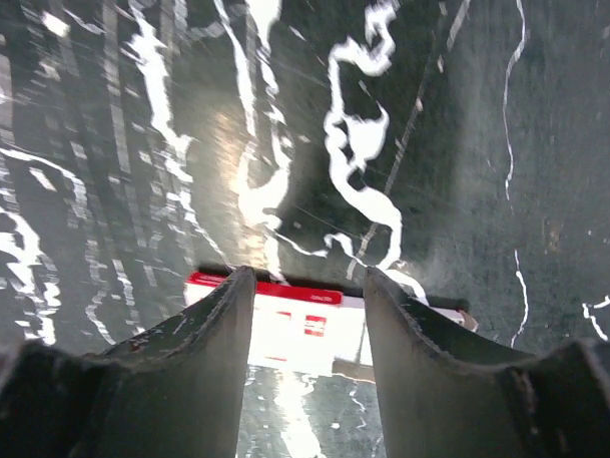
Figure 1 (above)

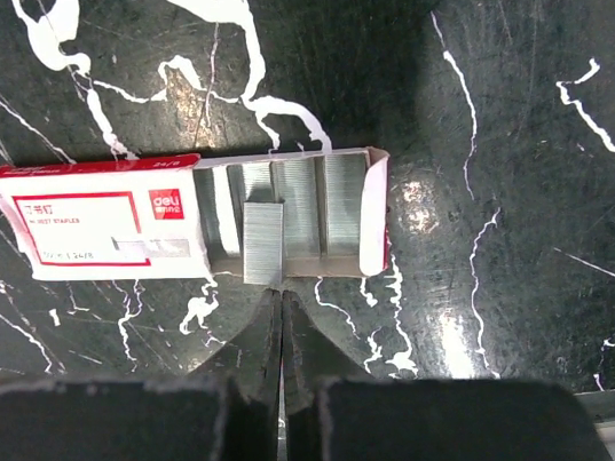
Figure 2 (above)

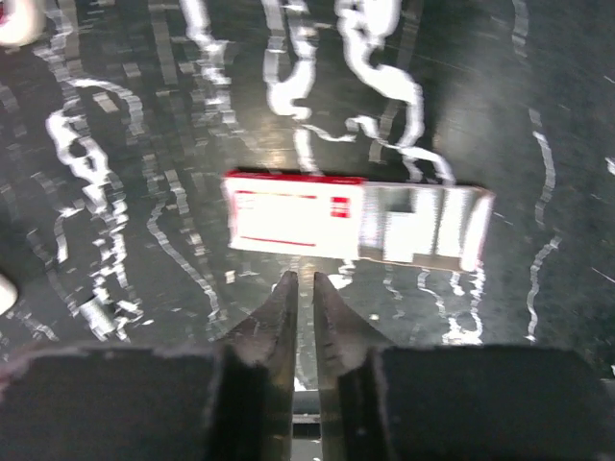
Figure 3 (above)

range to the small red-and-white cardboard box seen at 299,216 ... 184 mm
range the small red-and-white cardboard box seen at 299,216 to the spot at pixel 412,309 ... 82 mm
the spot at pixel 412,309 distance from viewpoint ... 205 mm
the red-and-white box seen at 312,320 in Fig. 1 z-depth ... 168 mm
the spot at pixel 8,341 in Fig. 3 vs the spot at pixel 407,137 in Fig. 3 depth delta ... 127 mm
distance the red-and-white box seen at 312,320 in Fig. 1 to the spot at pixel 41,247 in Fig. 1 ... 135 mm
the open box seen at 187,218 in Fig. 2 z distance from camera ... 138 mm
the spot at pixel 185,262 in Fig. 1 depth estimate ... 180 mm
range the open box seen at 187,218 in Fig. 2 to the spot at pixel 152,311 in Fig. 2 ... 54 mm
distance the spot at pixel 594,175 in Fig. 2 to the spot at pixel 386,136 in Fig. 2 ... 62 mm
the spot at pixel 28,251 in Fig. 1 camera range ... 192 mm
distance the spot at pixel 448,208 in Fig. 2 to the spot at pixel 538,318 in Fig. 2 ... 55 mm
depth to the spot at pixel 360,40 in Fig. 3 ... 158 mm
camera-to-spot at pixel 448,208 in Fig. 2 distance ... 142 mm
